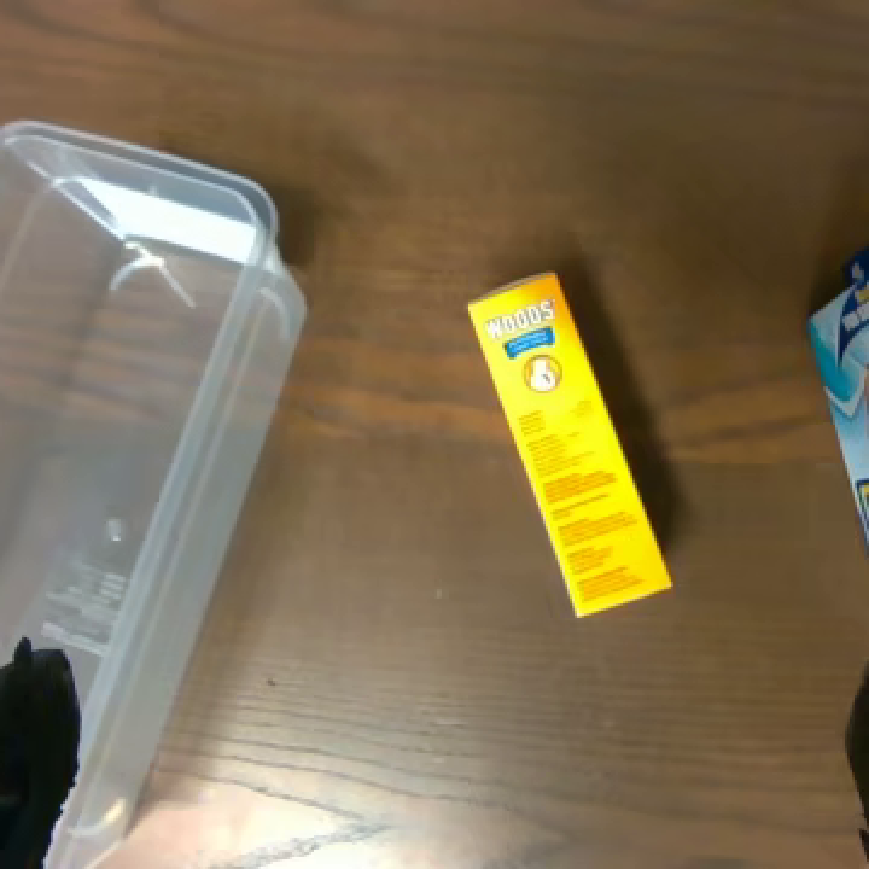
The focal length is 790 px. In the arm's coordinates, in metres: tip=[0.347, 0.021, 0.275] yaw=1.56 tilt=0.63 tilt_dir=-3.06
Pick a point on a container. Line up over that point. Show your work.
Container: pixel (30, 517)
Going straight down, the gripper lands at: (505, 619)
Error right in the image: about -0.242 m
Error up in the image: about 0.048 m
Image right, in the arm's axes = (cos(yaw), sin(yaw)) = (cos(1.56), sin(1.56)) = (0.011, 1.000)
Image up, in the arm's axes = (-sin(yaw), cos(yaw)) = (-1.000, 0.011)
Move = error right * image right + error up * image up = -0.242 * (0.011, 1.000) + 0.048 * (-1.000, 0.011) = (-0.051, -0.241) m
Target = tip + move = (0.347, 0.021) + (-0.051, -0.241) = (0.296, -0.220) m
Length of the move = sqrt((-0.051)^2 + (-0.241)^2) = 0.246 m
Lined up before the move (within 0.02 m)? 0.246 >= 0.02, so no
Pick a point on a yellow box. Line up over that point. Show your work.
Yellow box: pixel (534, 353)
Going straight down, the gripper lands at: (505, 619)
Error right in the image: about 0.014 m
Error up in the image: about 0.113 m
Image right, in the arm's axes = (cos(yaw), sin(yaw)) = (cos(1.56), sin(1.56)) = (0.011, 1.000)
Image up, in the arm's axes = (-sin(yaw), cos(yaw)) = (-1.000, 0.011)
Move = error right * image right + error up * image up = 0.014 * (0.011, 1.000) + 0.113 * (-1.000, 0.011) = (-0.113, 0.015) m
Target = tip + move = (0.347, 0.021) + (-0.113, 0.015) = (0.234, 0.036) m
Length of the move = sqrt((-0.113)^2 + 0.015^2) = 0.114 m
Lined up before the move (within 0.02 m)? 0.114 >= 0.02, so no
